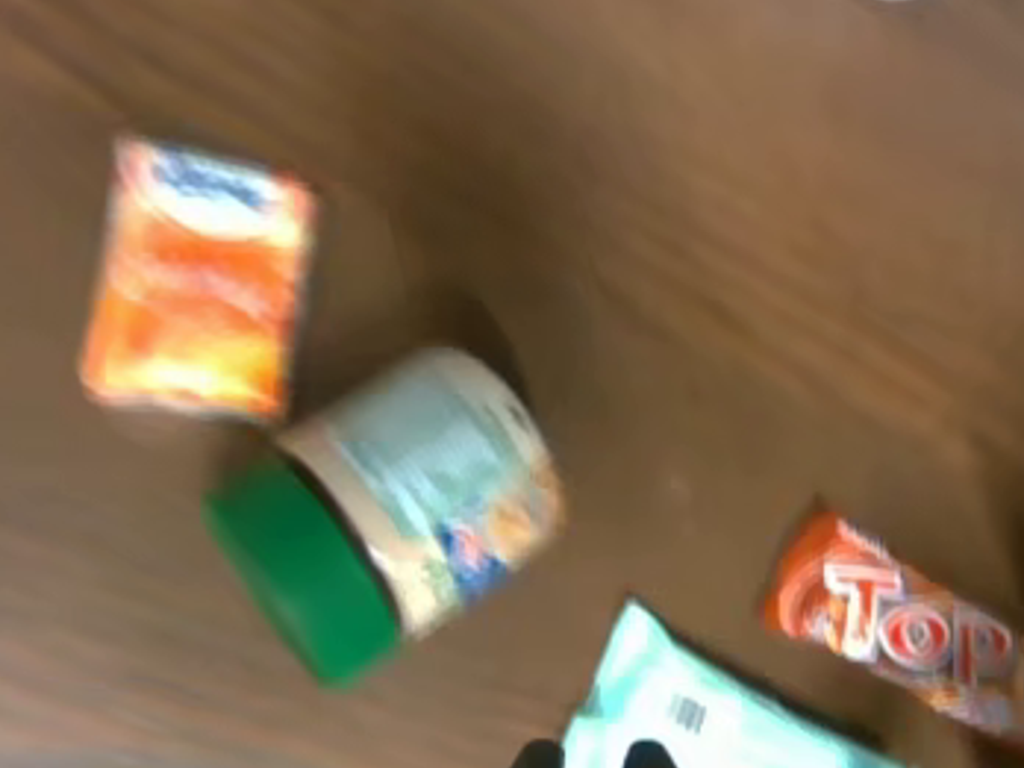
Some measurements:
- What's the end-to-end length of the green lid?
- ~6.0 cm
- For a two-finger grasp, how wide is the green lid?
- ~2.8 cm
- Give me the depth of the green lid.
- ~24.1 cm
